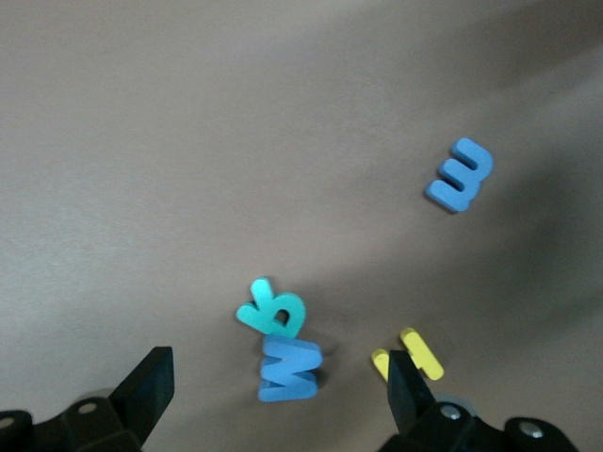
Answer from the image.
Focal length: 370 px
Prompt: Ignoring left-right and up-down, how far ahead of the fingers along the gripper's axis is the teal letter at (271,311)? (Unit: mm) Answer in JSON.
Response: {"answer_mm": 33}

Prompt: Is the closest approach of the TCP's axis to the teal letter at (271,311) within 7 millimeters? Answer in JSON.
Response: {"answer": false}

